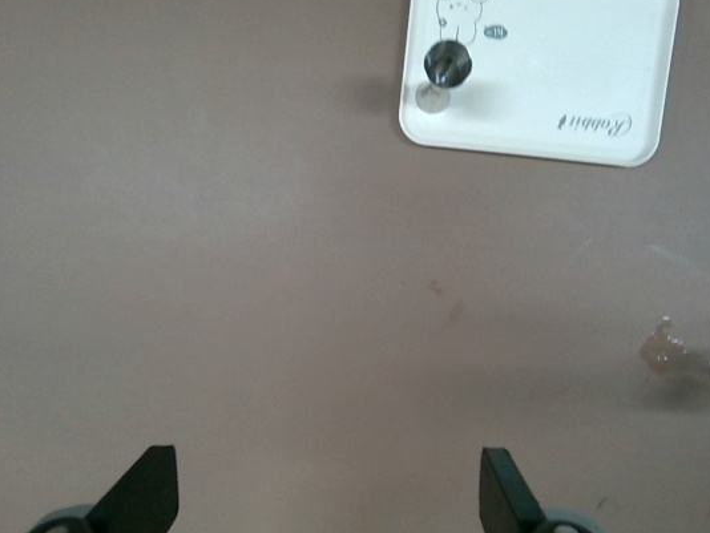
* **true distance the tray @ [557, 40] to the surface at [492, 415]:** 45.6 centimeters
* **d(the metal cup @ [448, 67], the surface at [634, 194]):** 29.1 centimeters
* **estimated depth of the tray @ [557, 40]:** 60.8 centimeters
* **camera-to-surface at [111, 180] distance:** 62.9 centimeters
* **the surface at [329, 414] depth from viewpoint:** 63.8 centimeters
